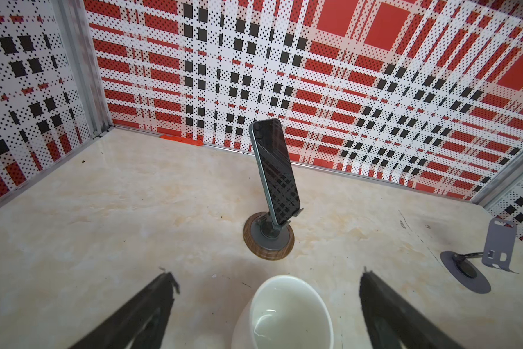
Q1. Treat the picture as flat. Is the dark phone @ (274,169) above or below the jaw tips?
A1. The dark phone @ (274,169) appears above the jaw tips in the picture.

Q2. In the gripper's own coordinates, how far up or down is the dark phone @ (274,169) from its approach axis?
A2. Go 1.6 in down.

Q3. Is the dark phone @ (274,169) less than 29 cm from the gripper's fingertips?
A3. yes

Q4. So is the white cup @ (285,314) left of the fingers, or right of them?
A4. The white cup @ (285,314)? right.

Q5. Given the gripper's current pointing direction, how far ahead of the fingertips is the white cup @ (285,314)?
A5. Approx. 3.0 in.

